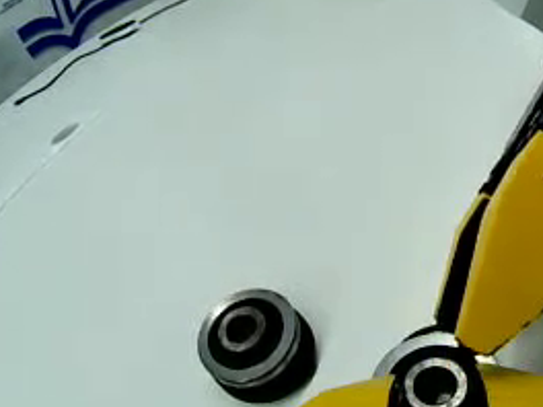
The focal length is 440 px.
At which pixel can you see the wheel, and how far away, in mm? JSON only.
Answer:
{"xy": [437, 397], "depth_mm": 115}

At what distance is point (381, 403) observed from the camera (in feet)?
0.293

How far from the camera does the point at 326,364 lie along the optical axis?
15.6 centimetres

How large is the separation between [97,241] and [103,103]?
0.289m

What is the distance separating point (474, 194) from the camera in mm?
191

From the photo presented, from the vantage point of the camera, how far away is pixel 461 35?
1.102 ft

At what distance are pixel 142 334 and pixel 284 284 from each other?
77 millimetres

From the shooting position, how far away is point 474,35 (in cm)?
32.9

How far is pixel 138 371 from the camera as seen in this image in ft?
0.613

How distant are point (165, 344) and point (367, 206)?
119 millimetres

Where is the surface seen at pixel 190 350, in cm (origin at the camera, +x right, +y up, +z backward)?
(-3.9, -6.3, -18.5)

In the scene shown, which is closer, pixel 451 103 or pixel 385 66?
pixel 451 103

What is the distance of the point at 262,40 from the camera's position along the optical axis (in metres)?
0.482

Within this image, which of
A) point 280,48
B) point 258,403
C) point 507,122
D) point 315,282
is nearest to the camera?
point 258,403

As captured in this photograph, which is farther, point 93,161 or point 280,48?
point 280,48

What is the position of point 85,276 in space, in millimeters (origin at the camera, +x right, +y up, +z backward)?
(-120, -45, -255)

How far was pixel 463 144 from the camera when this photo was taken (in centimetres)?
22.2

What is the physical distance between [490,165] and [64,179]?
35.7 centimetres
